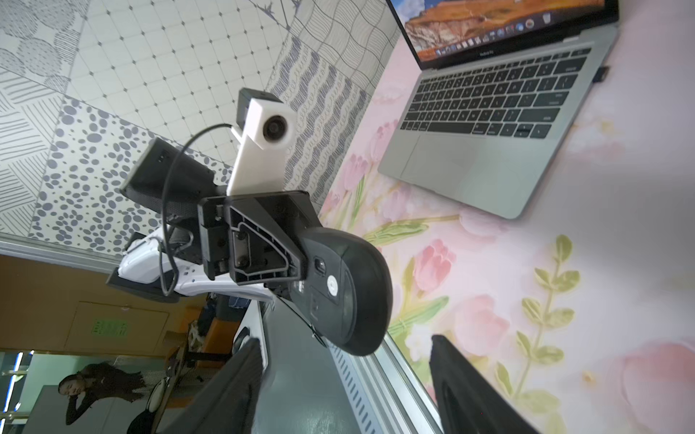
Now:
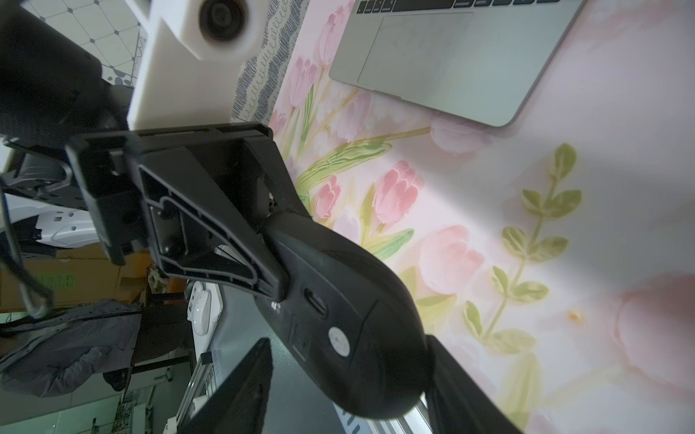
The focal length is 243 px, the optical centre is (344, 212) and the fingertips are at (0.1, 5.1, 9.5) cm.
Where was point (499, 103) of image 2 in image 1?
[509, 201]
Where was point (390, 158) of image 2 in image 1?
[427, 236]
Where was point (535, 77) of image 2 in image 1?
[534, 186]
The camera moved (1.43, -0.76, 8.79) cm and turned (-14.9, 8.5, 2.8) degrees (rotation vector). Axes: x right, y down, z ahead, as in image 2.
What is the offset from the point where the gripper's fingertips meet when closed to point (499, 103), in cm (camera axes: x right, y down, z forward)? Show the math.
Match in image 1: (509, 201)
Lens distortion: small
With the camera's turn undone = (509, 201) rotated by (14.9, -8.5, -2.8) degrees = (465, 132)
Parallax in x = 465 - 499 = -34 px
Pixels from centre = 465 - 344 = 121 px
Depth = (focal length * move right - pixels from centre * move ahead) / parallax = (243 * 1.43 - 121 * 8.79) / (-34) = (347.49 - 1063.59) / (-34) = -716.1 / (-34) = 21.1 cm
Right of the camera: about 13.5 cm
Down from the camera: about -8.7 cm
Offset = (right, down, depth) - fingertips = (13.5, -8.7, 21.1) - (0.1, 5.1, 9.5) = (13.4, -13.8, 11.6) cm
Between the fingers? no
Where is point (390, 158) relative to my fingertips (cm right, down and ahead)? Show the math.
Match in image 1: (427, 236)
Lens distortion: small, but non-square pixels can throw off triangulation
Estimated depth: about 30.5 cm
Right of the camera: about 5.7 cm
Down from the camera: about -6.3 cm
Offset = (right, down, depth) - fingertips = (5.7, -6.3, 30.5) - (0.1, 5.1, 9.5) = (5.6, -11.4, 21.0) cm
Between the fingers? no
